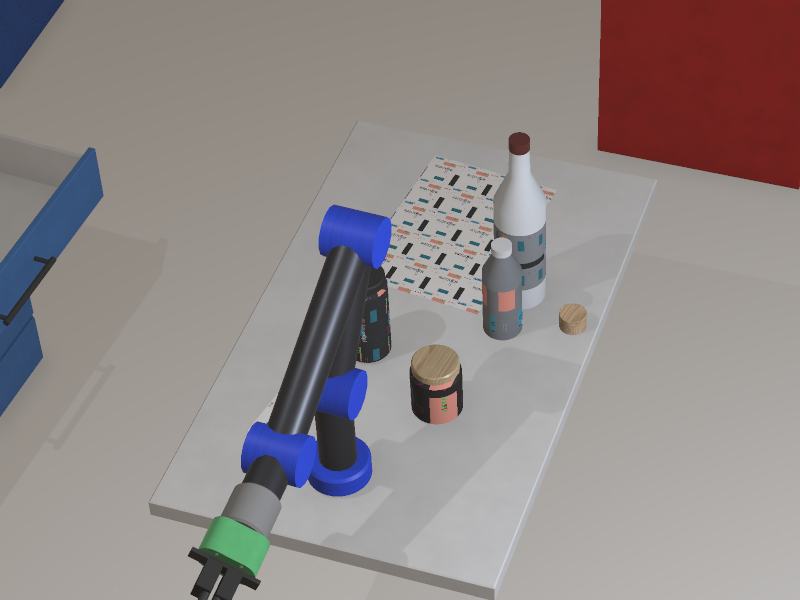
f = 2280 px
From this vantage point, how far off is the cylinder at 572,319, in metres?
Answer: About 3.33 m
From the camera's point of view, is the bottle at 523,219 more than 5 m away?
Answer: No
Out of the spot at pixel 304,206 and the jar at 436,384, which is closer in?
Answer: The jar at 436,384
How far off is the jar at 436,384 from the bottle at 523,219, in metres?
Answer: About 0.28 m
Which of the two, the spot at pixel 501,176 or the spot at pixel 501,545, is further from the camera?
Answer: The spot at pixel 501,176
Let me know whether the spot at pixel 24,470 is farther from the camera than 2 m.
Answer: Yes
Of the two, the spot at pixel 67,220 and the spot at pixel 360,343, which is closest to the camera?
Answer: The spot at pixel 360,343
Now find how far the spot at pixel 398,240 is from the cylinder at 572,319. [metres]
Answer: About 0.33 m
